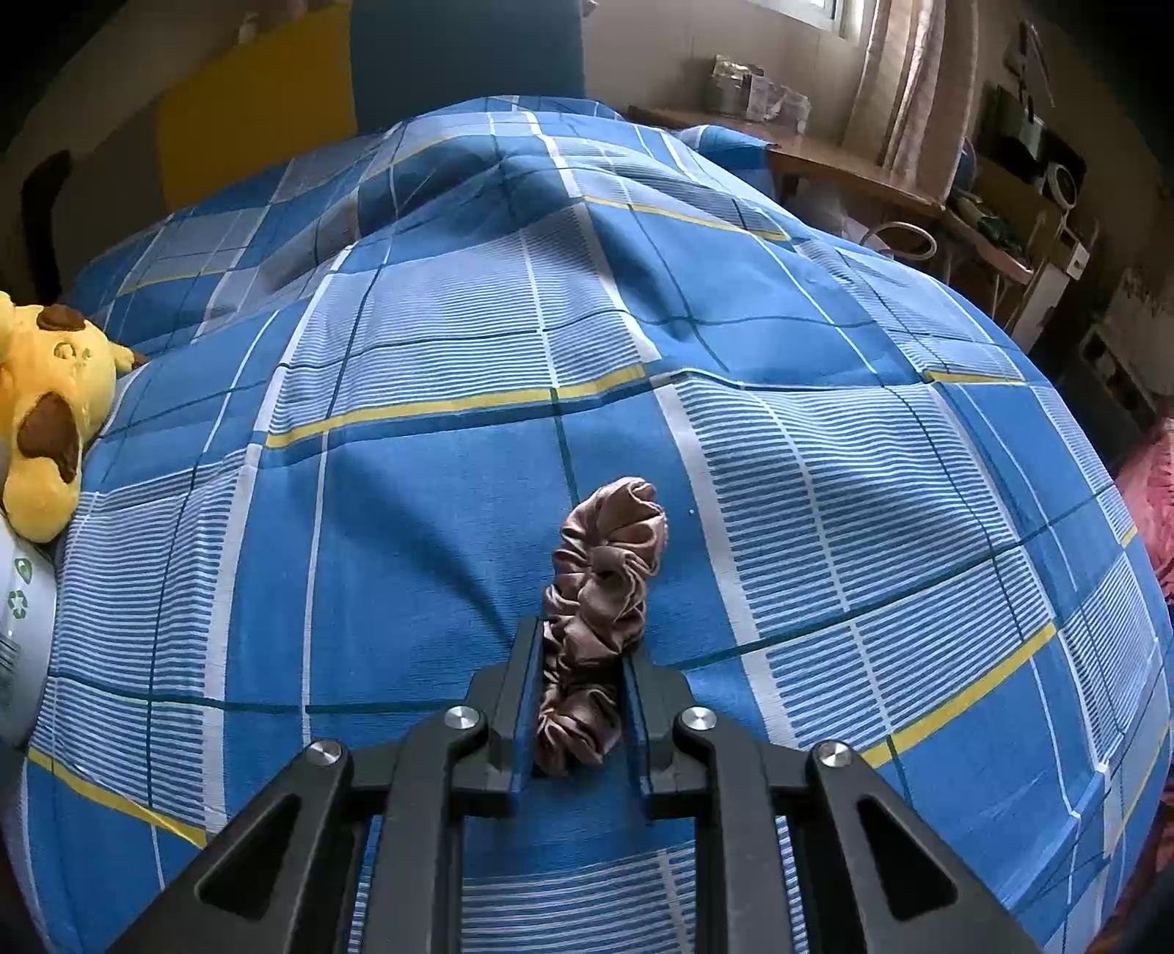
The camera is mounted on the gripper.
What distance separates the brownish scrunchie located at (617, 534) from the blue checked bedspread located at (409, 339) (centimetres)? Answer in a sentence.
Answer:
In the real scene, the brownish scrunchie located at (617, 534) and the blue checked bedspread located at (409, 339) are separated by 14.9 centimetres, point to point.
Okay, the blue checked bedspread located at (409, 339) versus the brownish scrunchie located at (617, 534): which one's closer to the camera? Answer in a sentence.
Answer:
In the comparison between the blue checked bedspread located at (409, 339) and the brownish scrunchie located at (617, 534), the closer to the camera is the brownish scrunchie.
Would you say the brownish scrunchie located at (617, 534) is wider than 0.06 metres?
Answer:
no
